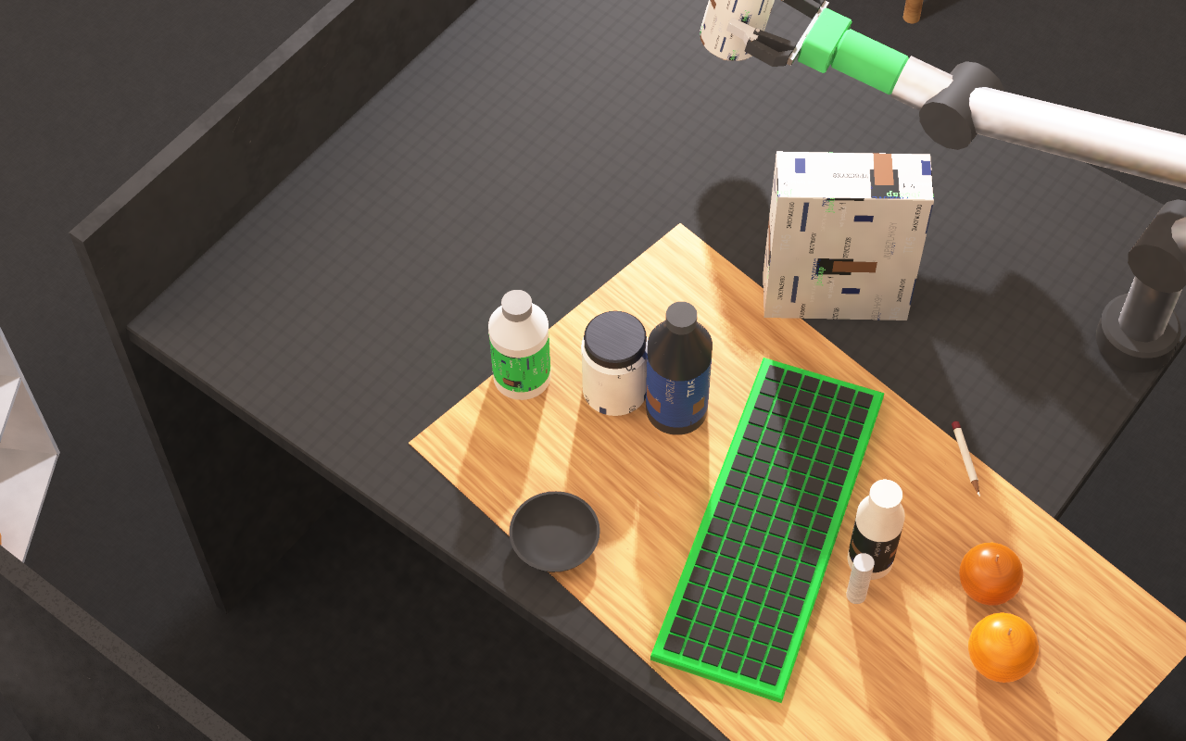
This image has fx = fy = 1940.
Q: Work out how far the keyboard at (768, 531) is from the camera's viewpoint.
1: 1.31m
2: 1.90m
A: 2
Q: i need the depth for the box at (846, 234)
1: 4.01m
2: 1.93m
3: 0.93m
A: 2
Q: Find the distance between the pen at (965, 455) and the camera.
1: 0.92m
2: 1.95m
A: 2
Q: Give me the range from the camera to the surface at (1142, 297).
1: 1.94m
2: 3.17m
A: 1
